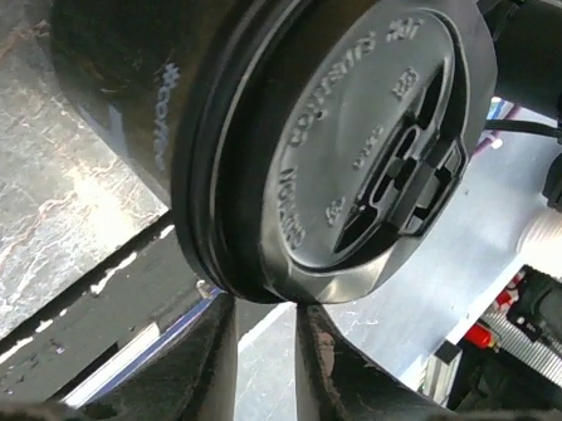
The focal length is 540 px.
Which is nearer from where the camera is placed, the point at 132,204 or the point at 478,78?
the point at 478,78

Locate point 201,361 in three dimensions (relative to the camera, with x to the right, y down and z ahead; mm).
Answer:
(-14, 27, 94)

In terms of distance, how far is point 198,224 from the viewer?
0.335 ft

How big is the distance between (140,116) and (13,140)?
0.071 m

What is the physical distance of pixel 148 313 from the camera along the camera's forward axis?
0.254 meters

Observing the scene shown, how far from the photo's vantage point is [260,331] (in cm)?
33.5

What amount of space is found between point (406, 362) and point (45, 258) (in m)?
0.524

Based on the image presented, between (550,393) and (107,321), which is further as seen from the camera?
(550,393)

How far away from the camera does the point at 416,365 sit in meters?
0.674

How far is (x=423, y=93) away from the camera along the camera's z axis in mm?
121

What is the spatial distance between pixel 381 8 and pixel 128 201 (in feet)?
0.467

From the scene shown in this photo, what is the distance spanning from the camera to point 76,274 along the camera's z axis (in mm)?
210

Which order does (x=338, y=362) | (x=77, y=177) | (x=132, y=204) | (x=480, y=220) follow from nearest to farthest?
(x=338, y=362) → (x=77, y=177) → (x=132, y=204) → (x=480, y=220)

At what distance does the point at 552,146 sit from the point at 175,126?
62.8cm

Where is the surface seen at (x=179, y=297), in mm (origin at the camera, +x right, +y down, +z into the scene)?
(-50, 43, 264)

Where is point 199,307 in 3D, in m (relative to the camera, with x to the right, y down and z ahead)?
(-0.042, 0.049, 0.274)

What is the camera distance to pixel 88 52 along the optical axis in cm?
13.5

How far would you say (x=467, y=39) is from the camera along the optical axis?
0.120m

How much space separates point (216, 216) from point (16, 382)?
162 mm

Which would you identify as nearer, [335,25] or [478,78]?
[335,25]

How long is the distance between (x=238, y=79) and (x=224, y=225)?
0.089 ft

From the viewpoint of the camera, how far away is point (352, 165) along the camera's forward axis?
0.115 m

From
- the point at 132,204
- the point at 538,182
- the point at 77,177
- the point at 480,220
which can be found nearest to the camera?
the point at 77,177
